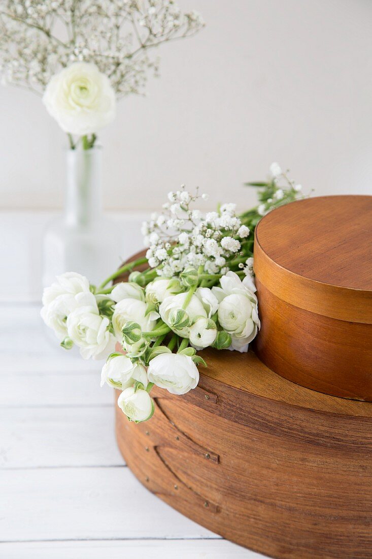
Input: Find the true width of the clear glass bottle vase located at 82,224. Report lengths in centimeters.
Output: 7.2 centimeters
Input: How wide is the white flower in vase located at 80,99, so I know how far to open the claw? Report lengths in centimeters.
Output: 6.7 centimeters
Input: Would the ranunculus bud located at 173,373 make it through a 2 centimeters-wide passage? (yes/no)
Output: no
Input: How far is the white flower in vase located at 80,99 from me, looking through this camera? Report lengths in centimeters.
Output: 84.6 centimeters
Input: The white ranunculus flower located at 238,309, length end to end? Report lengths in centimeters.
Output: 6.3 centimeters
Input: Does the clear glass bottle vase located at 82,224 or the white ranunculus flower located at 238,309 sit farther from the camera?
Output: the clear glass bottle vase
